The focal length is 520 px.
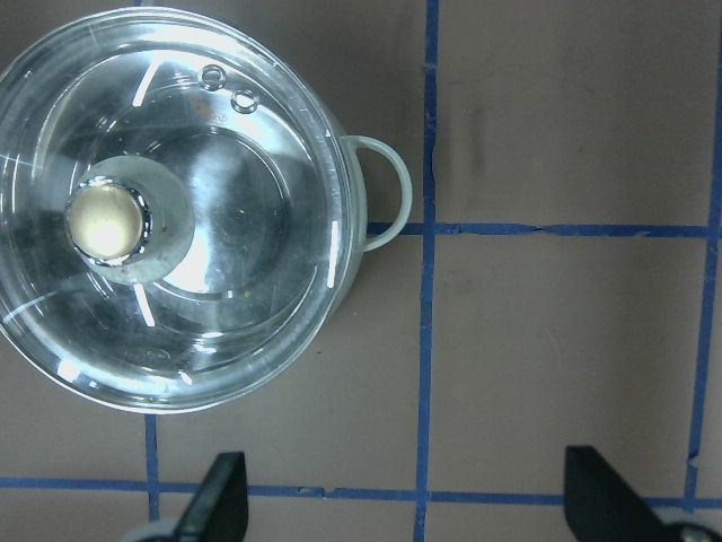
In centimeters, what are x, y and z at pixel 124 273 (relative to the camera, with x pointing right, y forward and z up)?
(-12.6, 27.7, -0.1)

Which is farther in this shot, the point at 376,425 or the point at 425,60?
the point at 376,425

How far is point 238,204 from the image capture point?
1.233ft

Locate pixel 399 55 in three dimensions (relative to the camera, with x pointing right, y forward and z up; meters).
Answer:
(0.030, 0.425, 0.174)

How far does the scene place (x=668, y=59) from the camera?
417mm

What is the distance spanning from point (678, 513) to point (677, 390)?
112 mm

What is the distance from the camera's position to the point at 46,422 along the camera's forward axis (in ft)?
1.561

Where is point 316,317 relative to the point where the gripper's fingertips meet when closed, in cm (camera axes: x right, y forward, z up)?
(-4.0, 15.8, 2.9)

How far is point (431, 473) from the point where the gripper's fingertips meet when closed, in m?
0.332

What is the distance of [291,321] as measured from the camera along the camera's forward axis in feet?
1.079

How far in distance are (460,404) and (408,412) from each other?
0.150 feet

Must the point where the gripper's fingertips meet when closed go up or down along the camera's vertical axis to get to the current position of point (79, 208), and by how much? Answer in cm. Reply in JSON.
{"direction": "up", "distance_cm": 8.8}

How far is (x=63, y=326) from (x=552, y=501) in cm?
41.7

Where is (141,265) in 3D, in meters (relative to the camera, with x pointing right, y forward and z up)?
(-0.116, 0.273, 0.003)

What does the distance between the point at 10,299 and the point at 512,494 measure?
1.371ft

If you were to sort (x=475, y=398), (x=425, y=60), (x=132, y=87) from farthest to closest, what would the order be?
(x=475, y=398) → (x=425, y=60) → (x=132, y=87)

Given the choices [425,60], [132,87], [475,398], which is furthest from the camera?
[475,398]

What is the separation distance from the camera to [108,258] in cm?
25.9

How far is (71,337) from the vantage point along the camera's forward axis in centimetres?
34.0

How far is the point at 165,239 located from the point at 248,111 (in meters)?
0.120

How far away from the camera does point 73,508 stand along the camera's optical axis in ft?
1.588

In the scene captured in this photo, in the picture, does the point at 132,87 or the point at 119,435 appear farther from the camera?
the point at 119,435

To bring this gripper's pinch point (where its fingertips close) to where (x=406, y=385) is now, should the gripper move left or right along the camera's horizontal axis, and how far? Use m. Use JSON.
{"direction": "right", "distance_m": 0.026}

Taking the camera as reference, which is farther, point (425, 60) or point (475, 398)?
point (475, 398)

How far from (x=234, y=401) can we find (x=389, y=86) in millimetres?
301

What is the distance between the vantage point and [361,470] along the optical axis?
0.467 meters

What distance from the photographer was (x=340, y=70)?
0.428 meters
